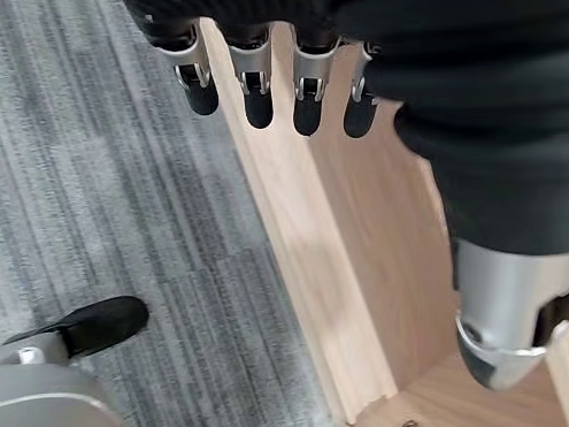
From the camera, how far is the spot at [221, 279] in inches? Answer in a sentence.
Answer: From the look of it, the spot at [221, 279] is 23.3 in from the camera.
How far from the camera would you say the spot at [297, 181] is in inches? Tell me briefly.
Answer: The spot at [297, 181] is at a depth of 23.8 in.
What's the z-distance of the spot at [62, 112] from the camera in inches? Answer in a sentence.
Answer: The spot at [62, 112] lies at roughly 21.1 in from the camera.
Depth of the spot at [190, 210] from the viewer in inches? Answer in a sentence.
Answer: The camera sees the spot at [190, 210] at a depth of 23.2 in.
